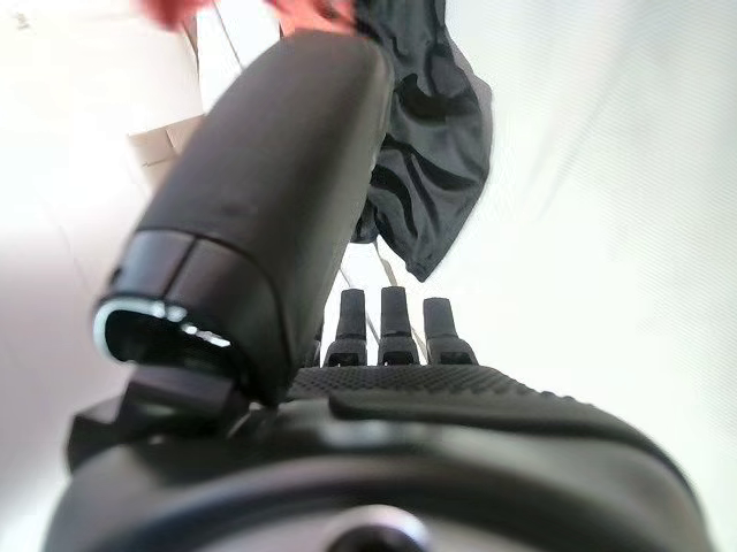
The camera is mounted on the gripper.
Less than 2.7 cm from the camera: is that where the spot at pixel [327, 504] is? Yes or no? No
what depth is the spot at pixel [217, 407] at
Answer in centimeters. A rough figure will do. It's about 5 cm away.
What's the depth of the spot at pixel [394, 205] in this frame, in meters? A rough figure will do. It's 0.48 m away.
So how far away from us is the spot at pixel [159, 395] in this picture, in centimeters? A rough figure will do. It's about 5 cm away.
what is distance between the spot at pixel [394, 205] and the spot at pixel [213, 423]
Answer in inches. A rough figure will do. 18 in or so.
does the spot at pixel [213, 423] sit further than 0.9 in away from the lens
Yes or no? Yes
